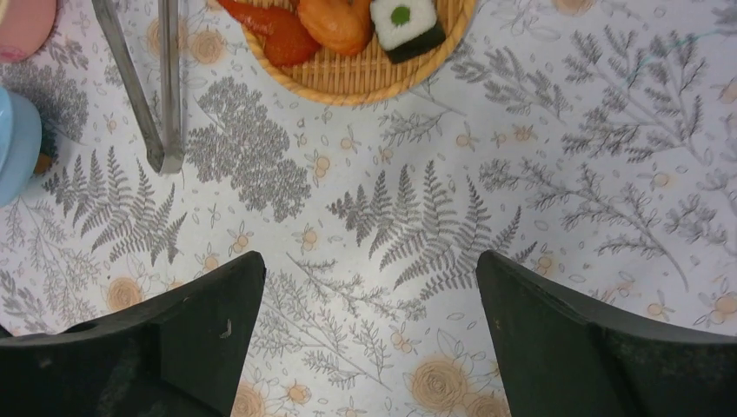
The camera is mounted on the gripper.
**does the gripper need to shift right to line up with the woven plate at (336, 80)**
no

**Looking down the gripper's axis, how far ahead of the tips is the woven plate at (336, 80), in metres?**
It's 0.170 metres.

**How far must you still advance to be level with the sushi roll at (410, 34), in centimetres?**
Roughly 16.3 centimetres.

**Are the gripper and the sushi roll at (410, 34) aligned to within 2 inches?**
yes

